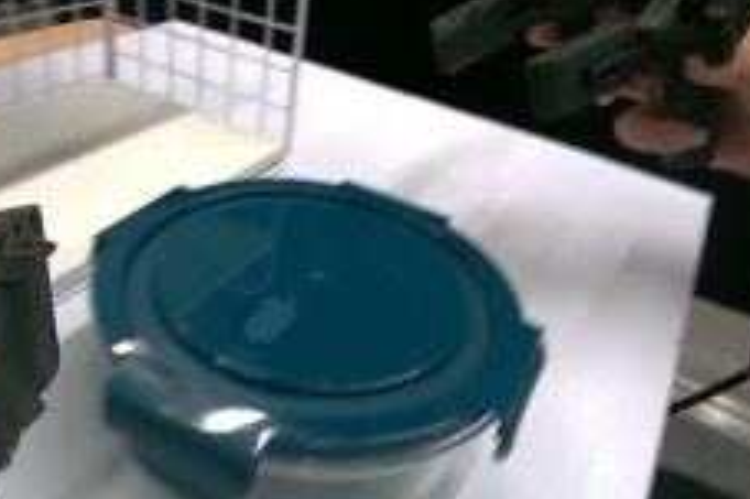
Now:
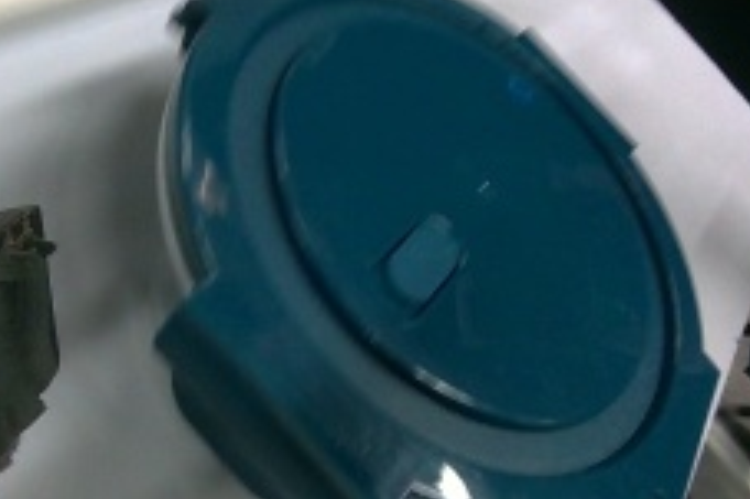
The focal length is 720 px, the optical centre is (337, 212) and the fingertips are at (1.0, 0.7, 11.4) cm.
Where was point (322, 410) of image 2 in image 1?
[201, 413]
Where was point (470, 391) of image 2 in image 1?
[316, 380]
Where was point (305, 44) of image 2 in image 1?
[175, 236]
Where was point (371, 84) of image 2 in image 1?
[224, 242]
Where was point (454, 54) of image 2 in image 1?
[287, 208]
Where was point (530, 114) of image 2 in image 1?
[353, 224]
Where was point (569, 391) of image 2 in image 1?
[401, 362]
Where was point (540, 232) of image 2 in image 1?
[367, 284]
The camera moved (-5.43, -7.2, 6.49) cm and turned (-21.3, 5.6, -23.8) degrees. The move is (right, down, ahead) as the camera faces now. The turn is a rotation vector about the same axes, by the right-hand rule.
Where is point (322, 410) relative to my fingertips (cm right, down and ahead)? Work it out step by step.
In image 1: (201, 413)
Lens distortion: small
Corrected for the turn = (201, 413) rotated by (21.3, -5.6, 23.8) degrees = (115, 62)
Disparity in y = 62 - 410 = -348 px
Pixels from centre = 62 - 212 = -150 px
Depth = (focal length * move down - pixels from centre * move ahead) / disparity = (720 * (-7.2) - (-150) * 6.49) / (-348) = (-5184 - (-973.5)) / (-348) = -4210.5 / (-348) = 12.1 cm
Right of the camera = (x - centre x) * depth / focal length = (322 - 337) * 12.1 / 720 = -0.3 cm
Down from the camera = (y - centre y) * depth / focal length = (410 - 212) * 12.1 / 720 = 3.3 cm
From the fingertips = (right, down, depth) - fingertips = (-0.3, 3.3, 12.1) - (1.0, 0.7, 11.4) = (-1.3, 2.6, 0.7) cm
Would closing now pinch that exact spot? no
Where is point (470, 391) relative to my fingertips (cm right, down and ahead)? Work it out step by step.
In image 1: (316, 380)
Lens distortion: small
Corrected for the turn = (316, 380) rotated by (21.3, -5.6, 23.8) degrees = (236, 79)
Disparity in y = 79 - 391 = -312 px
Pixels from centre = 79 - 212 = -133 px
Depth = (focal length * move down - pixels from centre * move ahead) / disparity = (720 * (-7.2) - (-133) * 6.49) / (-312) = (-5184 - (-863.17)) / (-312) = -4320.83 / (-312) = 13.8 cm
Right of the camera = (x - centre x) * depth / focal length = (470 - 337) * 13.8 / 720 = 2.5 cm
Down from the camera = (y - centre y) * depth / focal length = (391 - 212) * 13.8 / 720 = 3.4 cm
From the fingertips = (right, down, depth) - fingertips = (2.5, 3.4, 13.8) - (1.0, 0.7, 11.4) = (1.5, 2.7, 2.4) cm
Would closing now pinch that exact spot? no
